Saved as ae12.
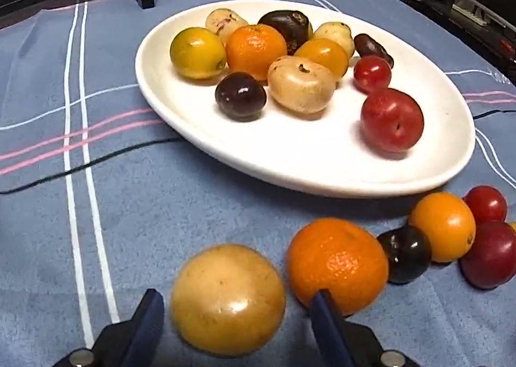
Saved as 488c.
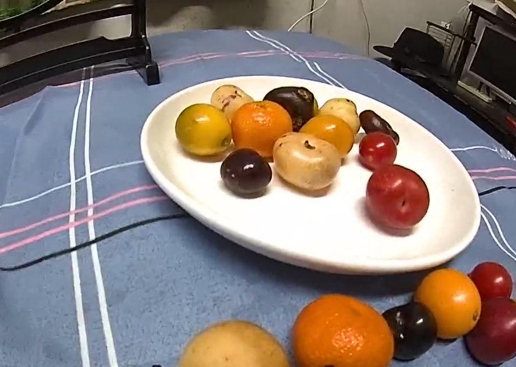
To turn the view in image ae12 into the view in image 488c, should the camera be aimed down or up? up
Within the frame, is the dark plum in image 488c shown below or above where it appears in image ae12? below
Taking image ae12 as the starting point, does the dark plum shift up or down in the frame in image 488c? down
